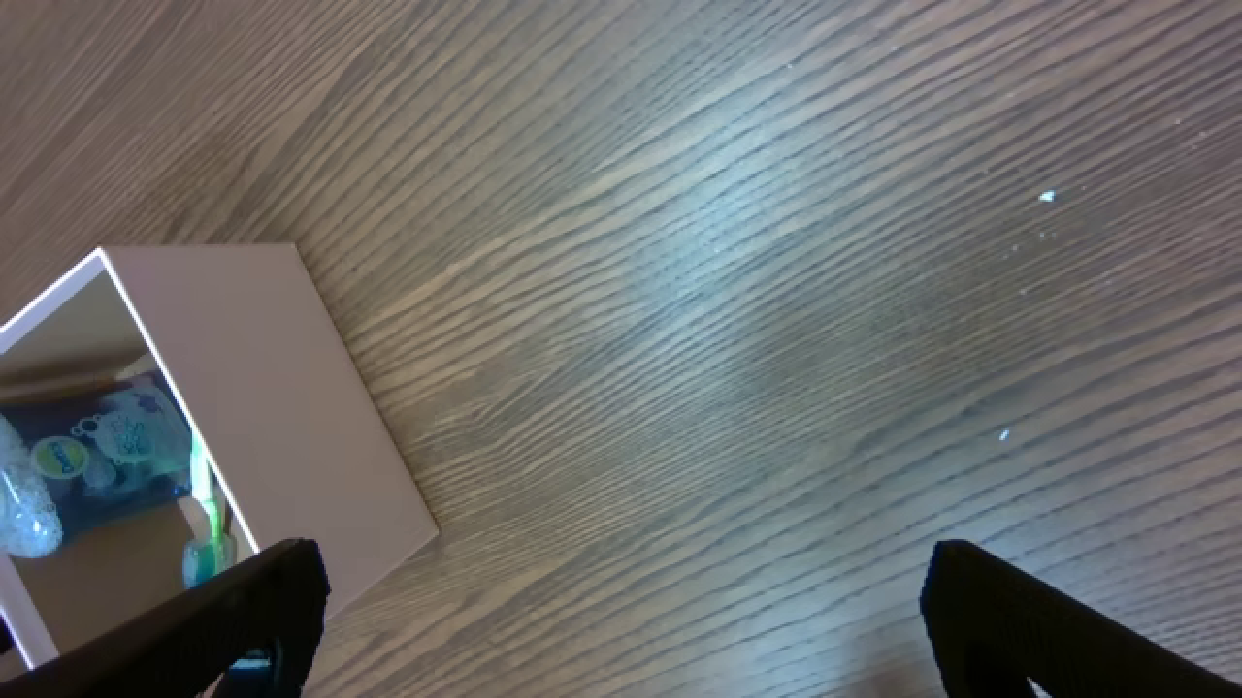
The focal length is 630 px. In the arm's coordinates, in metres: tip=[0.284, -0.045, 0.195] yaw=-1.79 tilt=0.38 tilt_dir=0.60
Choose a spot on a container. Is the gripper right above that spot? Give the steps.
Container: at (292, 388)
Going straight down, the gripper lands at: (744, 350)
Gap right in the image ~ -0.215 m
Gap up in the image ~ -0.024 m
Image right, in the arm's axes = (cos(yaw), sin(yaw)) = (cos(-1.79), sin(-1.79)) = (-0.217, -0.976)
Image up, in the arm's axes = (-sin(yaw), cos(yaw)) = (0.976, -0.217)
Move = gap right * image right + gap up * image up = -0.215 * (-0.217, -0.976) + (-0.024) * (0.976, -0.217) = (0.023, 0.215) m
Target = tip + move = (0.284, -0.045) + (0.023, 0.215) = (0.307, 0.170) m
Length of the move = sqrt(0.023**2 + 0.215**2) = 0.216 m
Lined up (within 0.02 m)? 0.216 >= 0.02, so no
